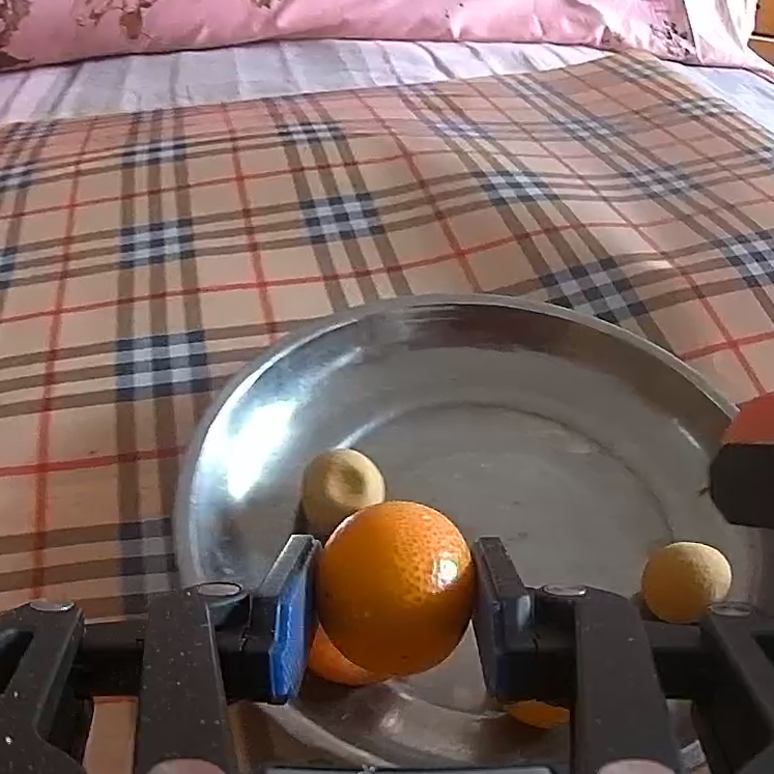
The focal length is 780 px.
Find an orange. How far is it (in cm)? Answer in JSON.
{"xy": [397, 571], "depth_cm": 13.0}
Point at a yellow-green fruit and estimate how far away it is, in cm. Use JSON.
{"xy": [685, 580], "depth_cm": 23.0}
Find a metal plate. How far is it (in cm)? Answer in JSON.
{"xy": [559, 435], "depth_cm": 30.6}
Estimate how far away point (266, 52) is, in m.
0.71
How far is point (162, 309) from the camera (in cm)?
34.1
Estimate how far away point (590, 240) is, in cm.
38.3
